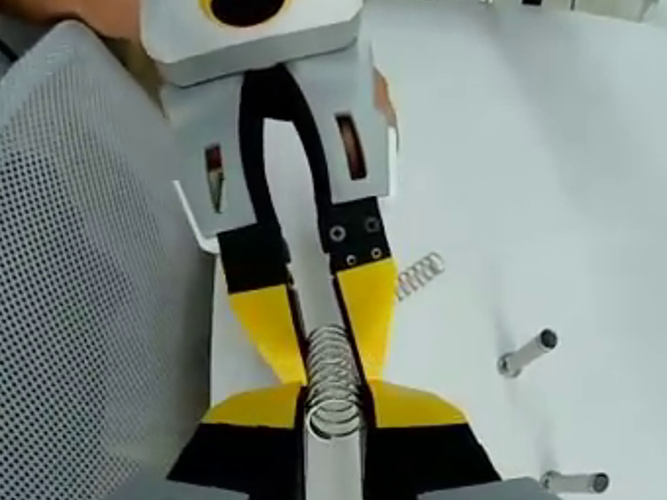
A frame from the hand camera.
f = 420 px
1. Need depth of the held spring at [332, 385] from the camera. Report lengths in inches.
4.9 in.
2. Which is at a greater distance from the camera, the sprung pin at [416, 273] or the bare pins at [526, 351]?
The sprung pin.
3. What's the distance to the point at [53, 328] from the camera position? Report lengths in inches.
7.3 in.
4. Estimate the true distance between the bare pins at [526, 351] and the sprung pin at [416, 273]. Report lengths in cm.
9.5 cm.
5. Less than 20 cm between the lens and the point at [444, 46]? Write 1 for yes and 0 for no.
0
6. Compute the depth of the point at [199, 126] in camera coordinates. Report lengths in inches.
5.0 in.
